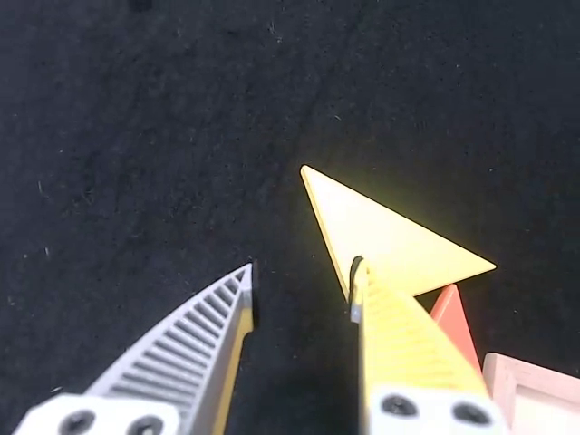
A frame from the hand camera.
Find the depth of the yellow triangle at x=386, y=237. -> Approximately 17.2 centimeters
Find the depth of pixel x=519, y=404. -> Approximately 17.2 centimeters
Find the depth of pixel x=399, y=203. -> Approximately 19.5 centimeters
